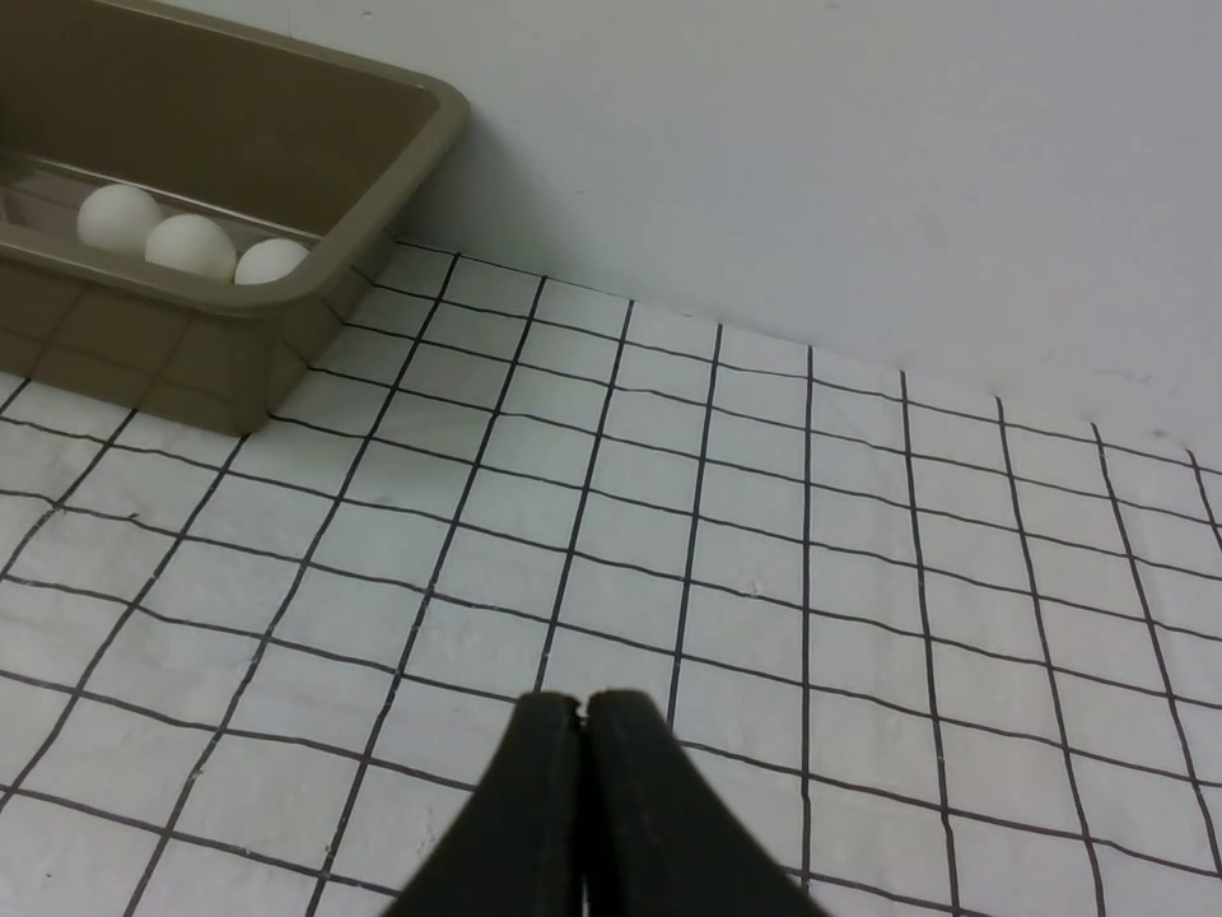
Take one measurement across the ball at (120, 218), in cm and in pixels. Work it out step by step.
Actual size ≈ 3.4 cm
Edge pixels: (80, 209), (156, 226)
Size in the image = sqrt((156 - 80)^2 + (226 - 209)^2) = 78 px
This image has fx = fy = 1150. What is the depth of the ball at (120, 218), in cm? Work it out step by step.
Distance = focal length * actual size / size in the image = 1150 * 3.4 / 78 = 50.1 cm
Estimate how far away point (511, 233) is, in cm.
60.5
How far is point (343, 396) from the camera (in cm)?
51.3
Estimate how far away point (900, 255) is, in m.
0.56
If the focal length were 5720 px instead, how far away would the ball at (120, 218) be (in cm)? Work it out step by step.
Distance = focal length * actual size / size in the image = 5720 * 3.4 / 78 = 249.3 cm
